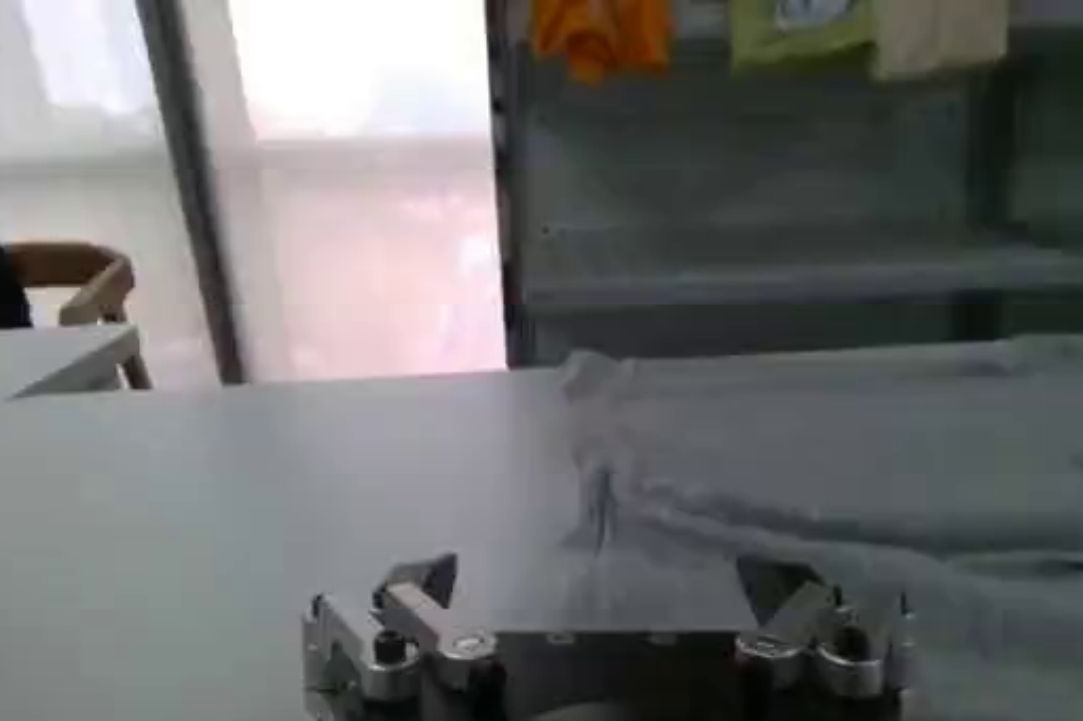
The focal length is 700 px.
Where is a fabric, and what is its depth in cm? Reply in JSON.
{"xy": [612, 32], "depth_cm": 89.8}
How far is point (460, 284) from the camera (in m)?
1.60
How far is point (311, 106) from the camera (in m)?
1.48
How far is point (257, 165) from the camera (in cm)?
152.8
